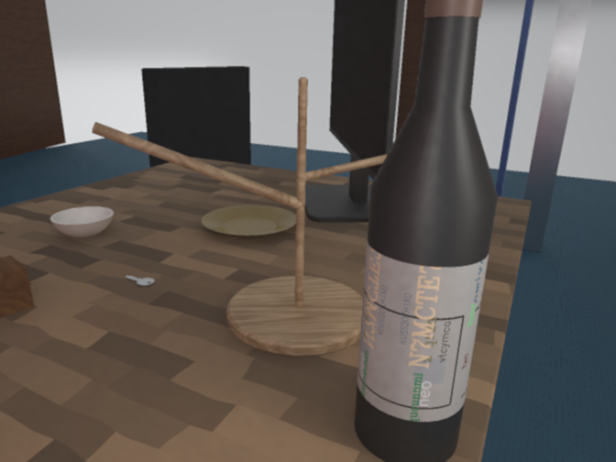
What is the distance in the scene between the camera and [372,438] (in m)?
0.340

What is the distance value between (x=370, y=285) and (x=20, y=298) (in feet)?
1.319

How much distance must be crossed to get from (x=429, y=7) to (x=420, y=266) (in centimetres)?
14.3

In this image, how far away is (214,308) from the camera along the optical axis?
0.532 metres

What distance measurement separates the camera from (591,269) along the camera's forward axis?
2.419 m

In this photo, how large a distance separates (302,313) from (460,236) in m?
0.255

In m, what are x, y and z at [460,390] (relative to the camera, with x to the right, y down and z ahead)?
(0.101, 0.106, 0.323)

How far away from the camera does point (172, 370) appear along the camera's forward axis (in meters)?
0.425

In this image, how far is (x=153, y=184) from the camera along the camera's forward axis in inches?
40.42

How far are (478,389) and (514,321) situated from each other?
1666mm

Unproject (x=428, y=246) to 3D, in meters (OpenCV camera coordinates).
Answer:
(0.069, 0.009, 0.278)

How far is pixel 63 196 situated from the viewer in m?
0.927

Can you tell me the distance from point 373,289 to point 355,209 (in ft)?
1.817

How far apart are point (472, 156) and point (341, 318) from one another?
0.260m

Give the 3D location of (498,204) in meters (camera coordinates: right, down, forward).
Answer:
(0.364, -0.050, 0.940)

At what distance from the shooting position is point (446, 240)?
0.906ft

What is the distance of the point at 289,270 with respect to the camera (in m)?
0.630

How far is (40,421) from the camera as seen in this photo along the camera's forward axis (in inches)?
14.22
